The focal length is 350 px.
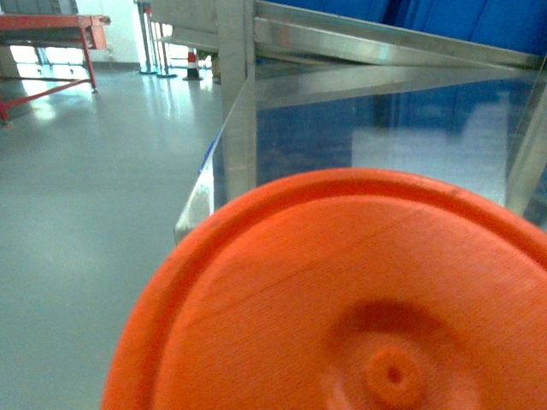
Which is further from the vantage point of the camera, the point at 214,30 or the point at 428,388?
the point at 214,30

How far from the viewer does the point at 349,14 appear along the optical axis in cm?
72.3

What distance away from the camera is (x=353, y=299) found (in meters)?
0.071

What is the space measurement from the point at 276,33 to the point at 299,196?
24.80 inches

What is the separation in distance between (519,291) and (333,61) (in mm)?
664

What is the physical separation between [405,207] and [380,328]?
0.094ft

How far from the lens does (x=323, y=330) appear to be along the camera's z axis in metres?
0.069

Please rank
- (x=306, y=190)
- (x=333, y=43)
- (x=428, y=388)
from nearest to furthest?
1. (x=428, y=388)
2. (x=306, y=190)
3. (x=333, y=43)

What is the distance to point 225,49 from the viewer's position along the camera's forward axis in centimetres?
62.2

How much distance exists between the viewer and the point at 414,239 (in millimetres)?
76

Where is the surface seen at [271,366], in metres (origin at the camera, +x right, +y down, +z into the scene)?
(-0.002, 0.029, 0.066)

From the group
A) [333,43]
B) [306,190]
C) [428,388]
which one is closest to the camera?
[428,388]

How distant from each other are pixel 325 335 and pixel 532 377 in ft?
0.126

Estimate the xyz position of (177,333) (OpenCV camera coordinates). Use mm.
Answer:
(-21, 24, 69)

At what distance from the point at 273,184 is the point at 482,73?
0.707 metres

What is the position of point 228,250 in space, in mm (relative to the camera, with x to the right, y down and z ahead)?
(-11, 8, 77)

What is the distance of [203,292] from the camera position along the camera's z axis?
7.3 centimetres

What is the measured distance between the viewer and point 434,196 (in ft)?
0.269

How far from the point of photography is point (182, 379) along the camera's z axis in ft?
0.213

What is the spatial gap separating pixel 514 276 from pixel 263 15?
697 millimetres

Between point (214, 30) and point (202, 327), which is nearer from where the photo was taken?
point (202, 327)

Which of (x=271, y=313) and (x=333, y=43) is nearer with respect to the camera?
(x=271, y=313)

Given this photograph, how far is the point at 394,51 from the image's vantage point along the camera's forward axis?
2.117ft
